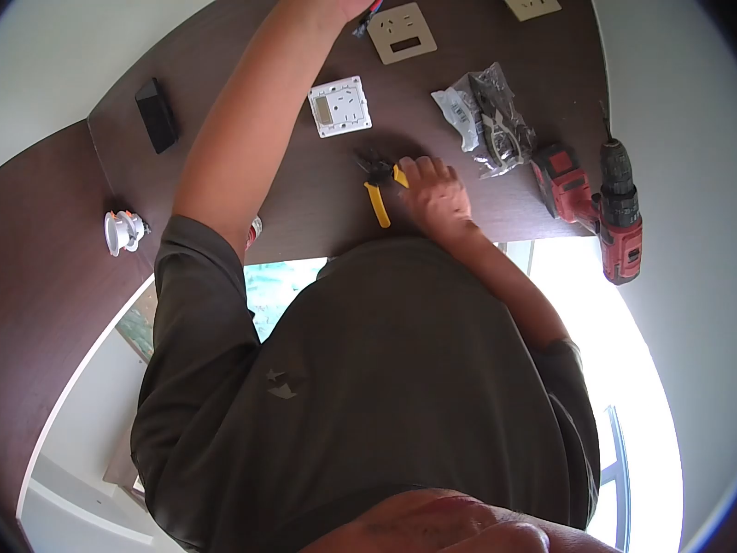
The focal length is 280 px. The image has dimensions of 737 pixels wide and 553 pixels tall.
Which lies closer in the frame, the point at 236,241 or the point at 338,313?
the point at 236,241

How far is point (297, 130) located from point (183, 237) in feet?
1.051

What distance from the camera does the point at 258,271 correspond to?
173.2 cm

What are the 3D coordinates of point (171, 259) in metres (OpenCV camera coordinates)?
(-0.161, -0.013, 0.191)

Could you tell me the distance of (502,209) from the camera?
1.484ft

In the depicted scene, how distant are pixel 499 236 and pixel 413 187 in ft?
0.709

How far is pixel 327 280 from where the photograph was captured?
34.9 cm

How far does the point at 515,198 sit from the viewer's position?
43.7cm

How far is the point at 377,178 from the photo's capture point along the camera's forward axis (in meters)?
0.453

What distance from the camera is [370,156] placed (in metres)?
0.431

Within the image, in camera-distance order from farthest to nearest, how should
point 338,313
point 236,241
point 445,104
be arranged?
point 445,104 > point 338,313 > point 236,241

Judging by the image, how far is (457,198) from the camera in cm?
37.1

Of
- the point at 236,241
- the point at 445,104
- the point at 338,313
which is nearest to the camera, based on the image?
the point at 236,241

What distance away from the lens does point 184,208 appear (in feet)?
0.633

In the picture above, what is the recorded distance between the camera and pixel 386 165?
43.4cm

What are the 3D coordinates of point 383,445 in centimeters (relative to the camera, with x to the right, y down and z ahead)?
(1.2, 11.9, 17.3)

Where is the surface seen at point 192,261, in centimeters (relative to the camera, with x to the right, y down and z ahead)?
(-13.7, -1.1, 19.0)

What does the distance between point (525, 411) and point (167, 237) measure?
339 millimetres

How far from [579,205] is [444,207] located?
21.5 centimetres

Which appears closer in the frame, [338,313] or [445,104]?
[338,313]

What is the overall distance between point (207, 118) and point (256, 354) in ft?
0.661

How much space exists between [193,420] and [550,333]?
0.385 metres

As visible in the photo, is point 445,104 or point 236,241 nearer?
point 236,241
